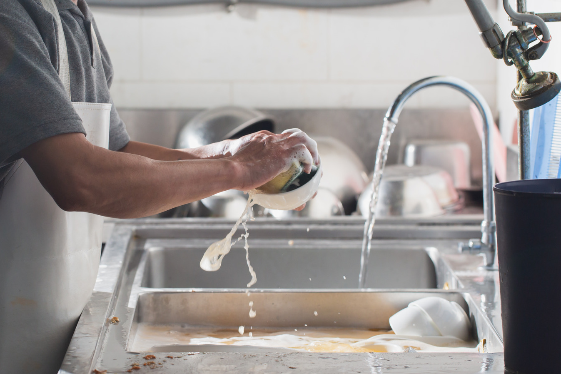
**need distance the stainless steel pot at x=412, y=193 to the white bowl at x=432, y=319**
0.57 meters

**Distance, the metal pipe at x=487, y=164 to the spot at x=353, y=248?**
0.30 meters

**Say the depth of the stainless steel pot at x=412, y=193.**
1.72 meters

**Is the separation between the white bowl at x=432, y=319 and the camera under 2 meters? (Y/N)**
Y

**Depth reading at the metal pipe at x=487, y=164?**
1.36 meters

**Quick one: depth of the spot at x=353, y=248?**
1.52 meters

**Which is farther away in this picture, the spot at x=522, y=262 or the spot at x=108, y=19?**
The spot at x=108, y=19

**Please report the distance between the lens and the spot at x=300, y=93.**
2.22 meters

